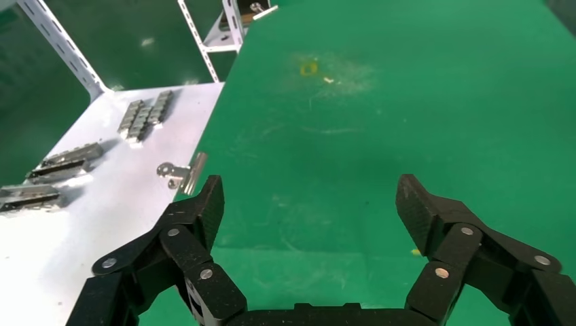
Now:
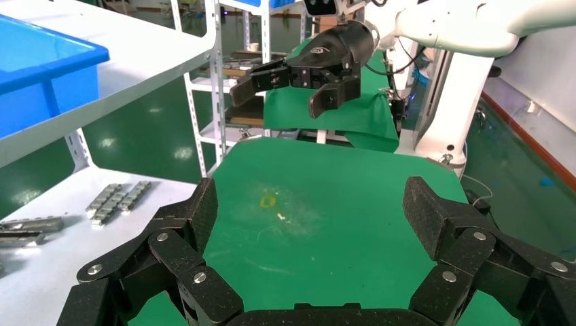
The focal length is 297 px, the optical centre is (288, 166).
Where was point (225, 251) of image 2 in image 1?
[278, 126]
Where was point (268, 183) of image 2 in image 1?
[302, 51]
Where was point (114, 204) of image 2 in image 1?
[143, 120]
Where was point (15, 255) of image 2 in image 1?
[71, 184]
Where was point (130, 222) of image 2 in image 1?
[165, 134]
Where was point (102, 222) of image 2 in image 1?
[138, 139]
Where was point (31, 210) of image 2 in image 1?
[67, 143]
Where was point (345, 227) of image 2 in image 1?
[406, 73]
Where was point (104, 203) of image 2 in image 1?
[133, 121]
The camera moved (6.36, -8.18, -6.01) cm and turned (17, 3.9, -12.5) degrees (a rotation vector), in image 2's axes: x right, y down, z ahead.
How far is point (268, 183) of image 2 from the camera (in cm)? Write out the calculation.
Same point in image 1: (302, 51)
Lens distortion: small
With the camera's turn undone = (302, 51) rotated by (-17, -3.9, 12.5) degrees = (295, 147)
Disparity in y = 147 - 183 = -36 px
Pixels from centre = 147 - 166 = -19 px
Depth = (focal length * move down - pixels from centre * move ahead) / disparity = (297 * (-8.18) - (-19) * (-6.01)) / (-36) = (-2429.46 - 114.19) / (-36) = -2543.65 / (-36) = 70.7 cm
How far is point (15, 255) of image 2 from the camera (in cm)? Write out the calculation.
Same point in image 1: (71, 184)
Lens distortion: small
With the camera's turn undone = (71, 184) rotated by (-17, -3.9, 12.5) degrees = (20, 223)
Disparity in y = 223 - 255 = -32 px
Pixels from centre = 223 - 166 = 57 px
Depth = (focal length * move down - pixels from centre * move ahead) / disparity = (297 * (-8.18) - 57 * (-6.01)) / (-32) = (-2429.46 - (-342.57)) / (-32) = -2086.89 / (-32) = 65.2 cm
